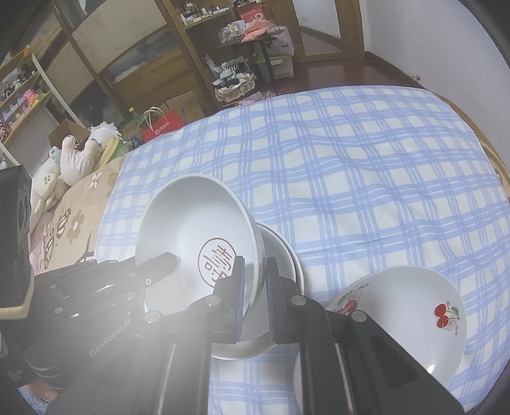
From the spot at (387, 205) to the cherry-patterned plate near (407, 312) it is 126 mm.
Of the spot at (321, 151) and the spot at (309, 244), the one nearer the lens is the spot at (309, 244).
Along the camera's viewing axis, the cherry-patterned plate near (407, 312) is 135 mm out.
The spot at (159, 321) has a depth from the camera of 62 mm.
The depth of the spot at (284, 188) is 256 mm.
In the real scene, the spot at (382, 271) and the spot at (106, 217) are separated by 515 mm, point to point.
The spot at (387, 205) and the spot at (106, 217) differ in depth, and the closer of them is the spot at (387, 205).
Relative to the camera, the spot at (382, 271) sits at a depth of 145 mm.
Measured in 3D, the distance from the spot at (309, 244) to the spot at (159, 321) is 180 mm.
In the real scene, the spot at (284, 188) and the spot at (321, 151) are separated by 80 mm, point to point.
